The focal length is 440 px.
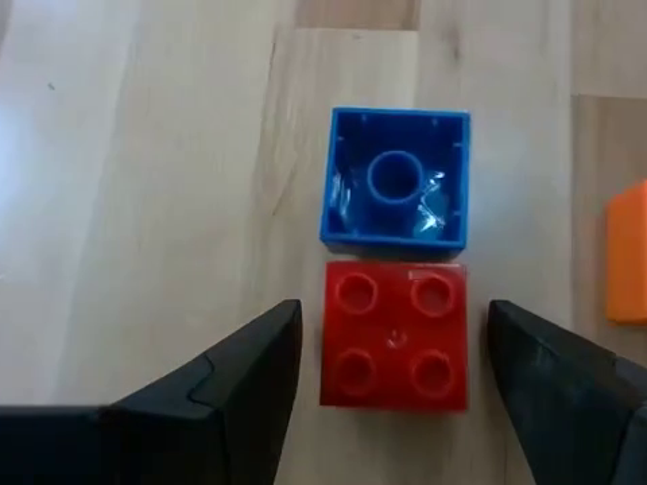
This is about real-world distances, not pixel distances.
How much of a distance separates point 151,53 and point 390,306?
112 mm

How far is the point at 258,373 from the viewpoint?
73 millimetres

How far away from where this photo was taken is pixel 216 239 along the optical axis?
0.125 meters

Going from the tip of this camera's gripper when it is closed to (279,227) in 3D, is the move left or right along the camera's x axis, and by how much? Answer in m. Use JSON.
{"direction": "left", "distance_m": 0.031}

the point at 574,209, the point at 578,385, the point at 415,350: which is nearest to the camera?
the point at 578,385

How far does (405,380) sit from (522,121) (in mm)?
80

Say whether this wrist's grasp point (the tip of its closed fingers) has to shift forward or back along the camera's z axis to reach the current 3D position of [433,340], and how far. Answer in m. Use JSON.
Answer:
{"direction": "back", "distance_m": 0.019}

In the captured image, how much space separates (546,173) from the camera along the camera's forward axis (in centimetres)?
11.4

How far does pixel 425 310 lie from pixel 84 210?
4.07 inches

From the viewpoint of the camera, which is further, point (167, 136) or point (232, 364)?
point (167, 136)

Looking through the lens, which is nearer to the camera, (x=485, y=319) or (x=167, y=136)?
(x=485, y=319)

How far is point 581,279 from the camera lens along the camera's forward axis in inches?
4.20

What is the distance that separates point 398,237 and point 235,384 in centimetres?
4.4

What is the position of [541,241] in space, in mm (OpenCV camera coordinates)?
(57, 0, 111)

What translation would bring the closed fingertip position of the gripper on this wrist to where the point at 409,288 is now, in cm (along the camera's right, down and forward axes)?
(-0.1, -1.0, -1.7)

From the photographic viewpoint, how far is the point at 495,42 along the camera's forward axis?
0.125 m

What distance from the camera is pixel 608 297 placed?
0.103m

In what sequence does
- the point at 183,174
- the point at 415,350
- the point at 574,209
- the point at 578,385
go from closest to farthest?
the point at 578,385 → the point at 415,350 → the point at 574,209 → the point at 183,174

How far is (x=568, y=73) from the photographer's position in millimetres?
119

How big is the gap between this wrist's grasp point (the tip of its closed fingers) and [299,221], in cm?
3.9

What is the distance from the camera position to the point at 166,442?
0.046 m

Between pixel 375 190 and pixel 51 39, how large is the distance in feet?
0.412

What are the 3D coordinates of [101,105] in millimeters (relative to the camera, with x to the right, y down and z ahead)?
(-68, -42, 141)

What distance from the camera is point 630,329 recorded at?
4.02 inches

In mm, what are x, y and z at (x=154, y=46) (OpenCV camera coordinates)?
(-53, -62, 143)

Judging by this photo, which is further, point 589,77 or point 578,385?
point 589,77

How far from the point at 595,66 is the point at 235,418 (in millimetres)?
130
